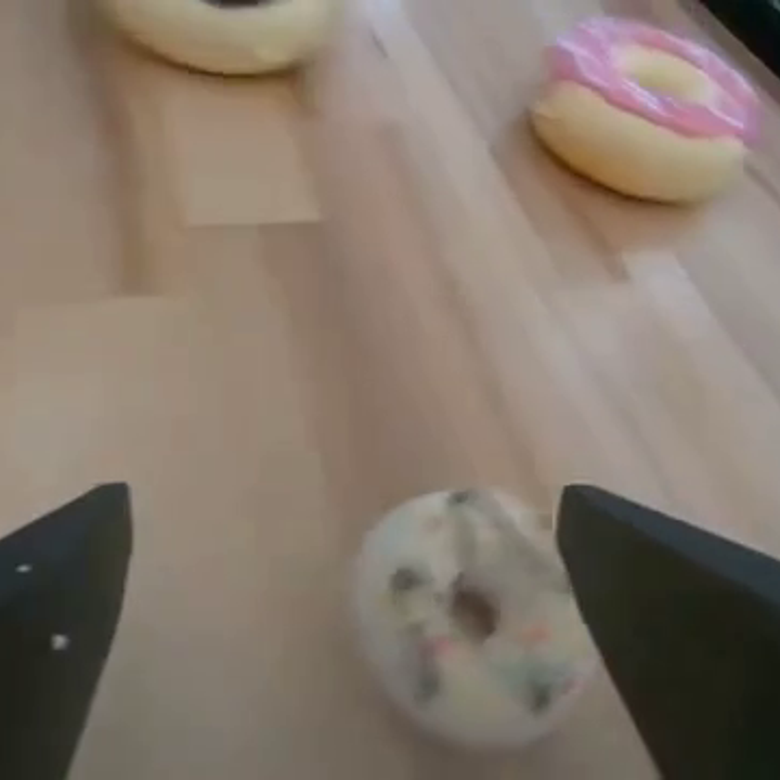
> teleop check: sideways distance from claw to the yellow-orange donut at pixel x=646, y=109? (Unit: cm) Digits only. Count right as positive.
10.7
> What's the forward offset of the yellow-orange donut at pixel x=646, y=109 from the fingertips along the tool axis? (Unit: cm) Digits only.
15.5
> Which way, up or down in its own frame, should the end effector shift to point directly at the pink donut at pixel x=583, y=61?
up
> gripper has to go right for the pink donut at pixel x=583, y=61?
yes
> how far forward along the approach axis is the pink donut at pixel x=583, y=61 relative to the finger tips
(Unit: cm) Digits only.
17.4
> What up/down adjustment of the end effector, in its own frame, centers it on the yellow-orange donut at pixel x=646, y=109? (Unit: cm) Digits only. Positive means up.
6.3
